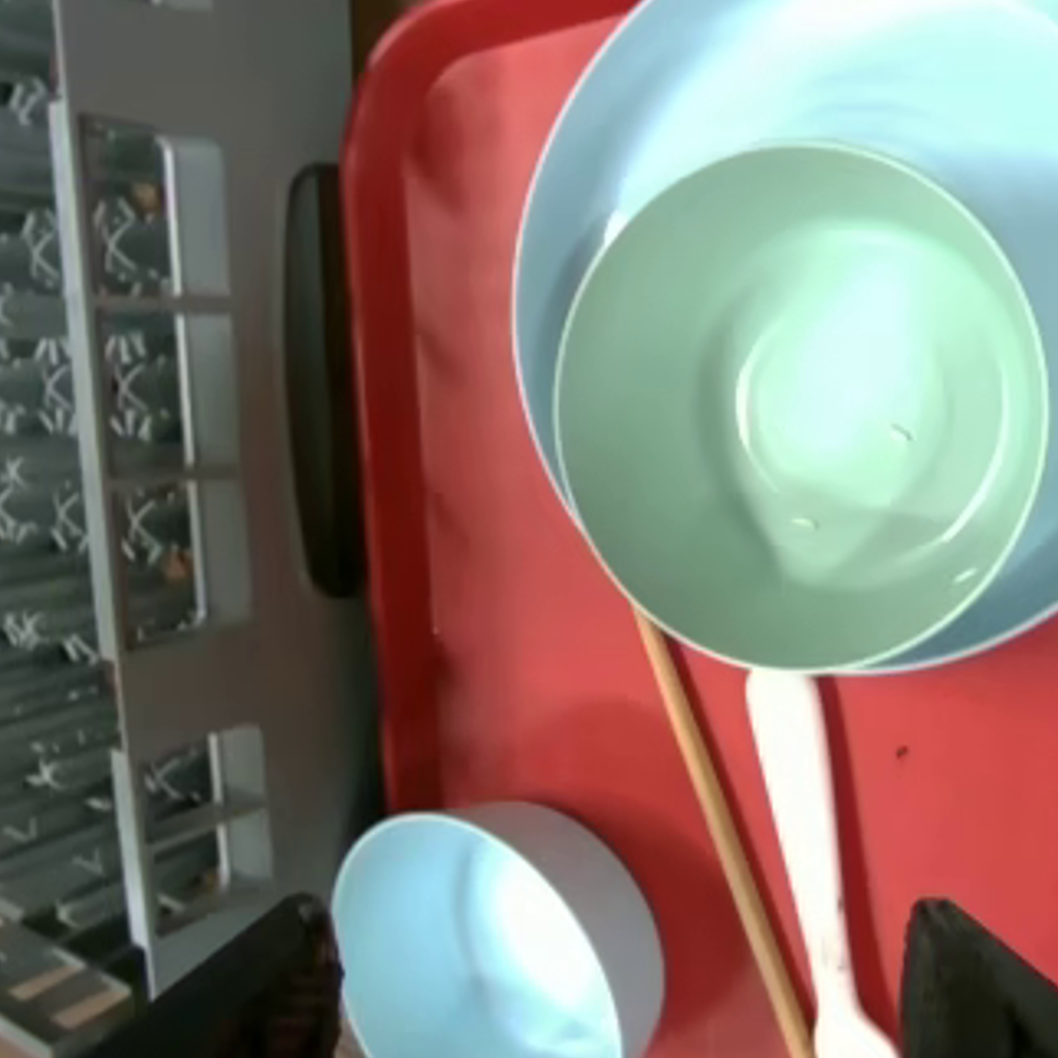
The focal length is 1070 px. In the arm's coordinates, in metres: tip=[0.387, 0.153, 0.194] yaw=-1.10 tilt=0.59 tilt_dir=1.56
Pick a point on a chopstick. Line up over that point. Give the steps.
Chopstick: pixel (763, 938)
Going straight down, the gripper lands at: (1022, 597)
Error right in the image: about -0.069 m
Error up in the image: about -0.114 m
Image right, in the arm's axes = (cos(yaw), sin(yaw)) = (cos(-1.10), sin(-1.10)) = (0.454, -0.891)
Image up, in the arm's axes = (-sin(yaw), cos(yaw)) = (0.891, 0.454)
Move = error right * image right + error up * image up = -0.069 * (0.454, -0.891) + (-0.114) * (0.891, 0.454) = (-0.133, 0.010) m
Goal = tip + move = (0.387, 0.153) + (-0.133, 0.010) = (0.254, 0.163) m
Length of the move = sqrt((-0.133)^2 + 0.010^2) = 0.133 m
Lined up to begin with (within 0.02 m)? 0.133 >= 0.02, so no
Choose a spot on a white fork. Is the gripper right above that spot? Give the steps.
White fork: pixel (859, 1056)
Going straight down, the gripper lands at: (1022, 597)
Error right in the image: about -0.039 m
Error up in the image: about -0.143 m
Image right, in the arm's axes = (cos(yaw), sin(yaw)) = (cos(-1.10), sin(-1.10)) = (0.454, -0.891)
Image up, in the arm's axes = (-sin(yaw), cos(yaw)) = (0.891, 0.454)
Move = error right * image right + error up * image up = -0.039 * (0.454, -0.891) + (-0.143) * (0.891, 0.454) = (-0.145, -0.030) m
Goal = tip + move = (0.387, 0.153) + (-0.145, -0.030) = (0.242, 0.123) m
Length of the move = sqrt((-0.145)^2 + (-0.030)^2) = 0.148 m
Lined up (within 0.02 m)? 0.148 >= 0.02, so no
